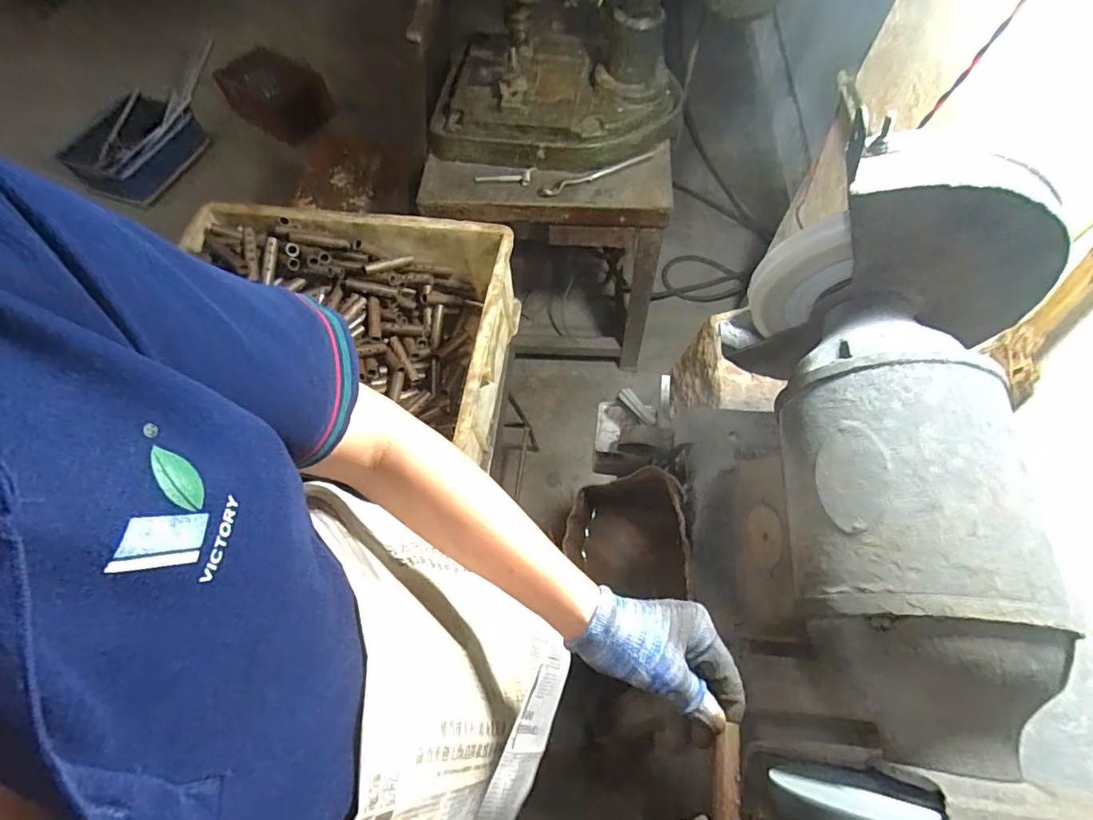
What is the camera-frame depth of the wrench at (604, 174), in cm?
103.4
